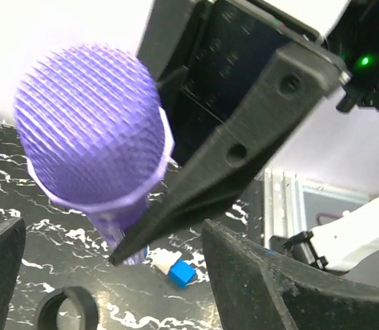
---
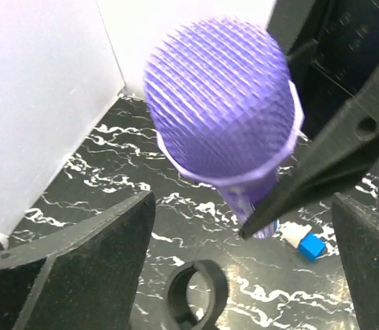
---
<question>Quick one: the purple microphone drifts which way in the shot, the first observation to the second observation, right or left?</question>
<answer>Right.</answer>
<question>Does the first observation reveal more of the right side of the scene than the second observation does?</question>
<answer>Yes.</answer>
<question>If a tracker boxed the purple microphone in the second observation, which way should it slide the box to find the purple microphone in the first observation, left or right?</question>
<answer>Left.</answer>
